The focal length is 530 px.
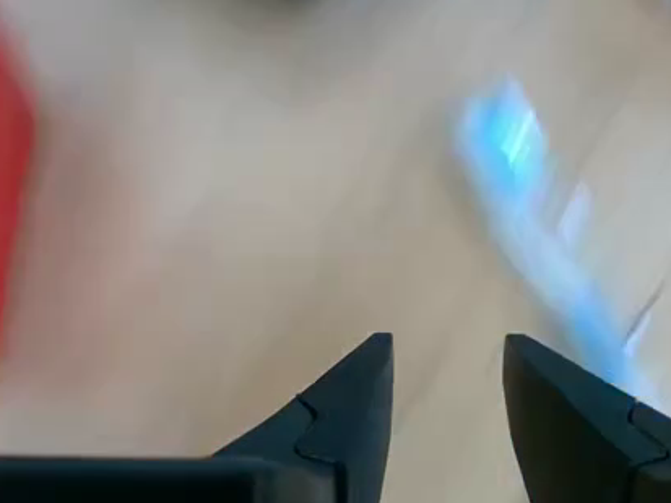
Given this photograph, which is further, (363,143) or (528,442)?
(363,143)

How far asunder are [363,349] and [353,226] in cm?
8.1

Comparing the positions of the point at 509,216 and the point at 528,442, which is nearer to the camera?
the point at 528,442

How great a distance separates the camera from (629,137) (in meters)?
0.182

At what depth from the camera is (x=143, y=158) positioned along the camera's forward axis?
0.561 ft

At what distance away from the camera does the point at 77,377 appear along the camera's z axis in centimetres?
16.3

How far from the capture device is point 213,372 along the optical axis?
0.165m

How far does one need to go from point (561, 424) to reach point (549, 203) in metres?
0.121

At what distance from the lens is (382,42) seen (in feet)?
0.590

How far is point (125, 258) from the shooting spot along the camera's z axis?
0.167 metres

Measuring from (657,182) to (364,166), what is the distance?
0.108 metres

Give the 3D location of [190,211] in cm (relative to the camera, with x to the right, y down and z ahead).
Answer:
(-4.4, -1.2, 17.0)

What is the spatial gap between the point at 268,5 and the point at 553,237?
0.406 ft

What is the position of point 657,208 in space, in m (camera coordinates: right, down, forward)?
(0.118, -0.016, 0.180)

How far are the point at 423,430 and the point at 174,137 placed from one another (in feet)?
0.401

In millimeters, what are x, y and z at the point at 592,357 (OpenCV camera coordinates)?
(89, 37, 172)

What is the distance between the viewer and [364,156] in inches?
6.90

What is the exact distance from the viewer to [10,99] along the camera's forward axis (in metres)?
0.163

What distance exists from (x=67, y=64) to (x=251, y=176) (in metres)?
0.065

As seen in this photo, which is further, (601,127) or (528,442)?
(601,127)

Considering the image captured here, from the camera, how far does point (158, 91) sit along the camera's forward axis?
0.569 feet
